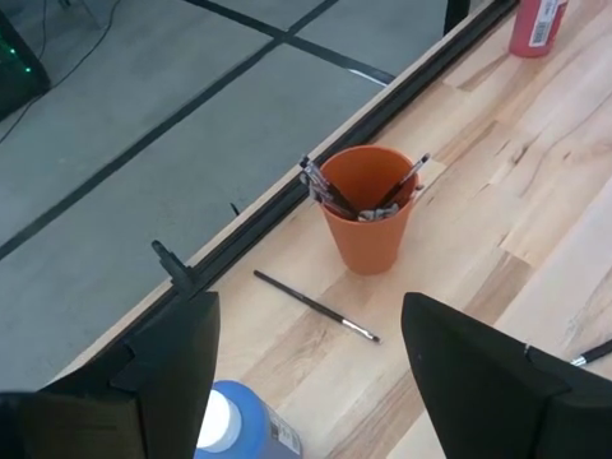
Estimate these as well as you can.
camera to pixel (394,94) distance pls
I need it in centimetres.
52.9
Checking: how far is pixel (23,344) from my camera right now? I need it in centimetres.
141.5
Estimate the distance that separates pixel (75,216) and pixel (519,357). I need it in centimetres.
196.3
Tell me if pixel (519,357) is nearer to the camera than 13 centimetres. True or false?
True
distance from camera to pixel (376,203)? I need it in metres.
0.386
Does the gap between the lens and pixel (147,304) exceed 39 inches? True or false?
False
